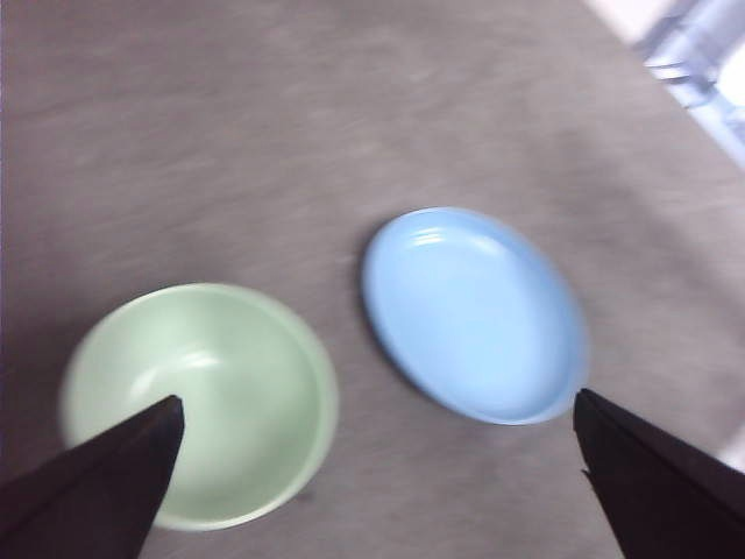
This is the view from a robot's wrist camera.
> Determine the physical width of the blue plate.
about 20.9 centimeters
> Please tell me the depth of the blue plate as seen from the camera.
about 46.2 centimeters
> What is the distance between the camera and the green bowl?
about 35.1 centimeters
